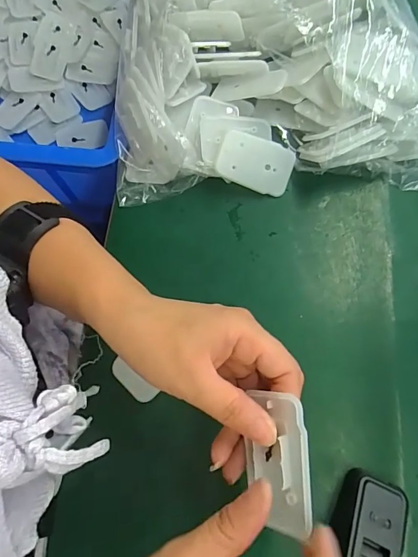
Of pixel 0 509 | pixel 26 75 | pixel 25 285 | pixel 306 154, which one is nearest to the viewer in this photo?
pixel 0 509

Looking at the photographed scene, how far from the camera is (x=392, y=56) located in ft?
1.02

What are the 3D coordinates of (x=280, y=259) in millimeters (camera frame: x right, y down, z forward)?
(62, -17, 336)

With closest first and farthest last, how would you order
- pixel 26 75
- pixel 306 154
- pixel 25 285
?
pixel 25 285, pixel 306 154, pixel 26 75

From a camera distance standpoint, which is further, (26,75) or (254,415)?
(26,75)

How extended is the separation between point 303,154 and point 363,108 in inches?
2.37

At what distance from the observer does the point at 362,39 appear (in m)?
0.32

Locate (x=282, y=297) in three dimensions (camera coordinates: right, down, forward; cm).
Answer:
(6.1, 1.5, 32.8)

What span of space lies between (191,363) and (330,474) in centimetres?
16.1

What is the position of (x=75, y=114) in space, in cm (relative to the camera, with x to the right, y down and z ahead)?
(-18.1, -22.5, 52.9)

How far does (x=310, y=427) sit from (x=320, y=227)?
0.534ft

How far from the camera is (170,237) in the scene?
0.35m

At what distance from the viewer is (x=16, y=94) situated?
0.52m

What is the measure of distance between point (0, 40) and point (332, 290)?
0.56 meters

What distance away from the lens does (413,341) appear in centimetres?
30.7

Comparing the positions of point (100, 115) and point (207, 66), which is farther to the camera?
point (100, 115)

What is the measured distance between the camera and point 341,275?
0.33 metres

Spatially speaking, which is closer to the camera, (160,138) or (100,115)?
(160,138)

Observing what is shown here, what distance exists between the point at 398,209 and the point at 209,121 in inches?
7.18

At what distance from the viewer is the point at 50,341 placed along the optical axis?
1.129 feet

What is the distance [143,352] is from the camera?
0.21 meters

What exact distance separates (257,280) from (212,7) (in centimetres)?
24.8

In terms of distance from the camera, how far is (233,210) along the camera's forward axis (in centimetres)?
34.9
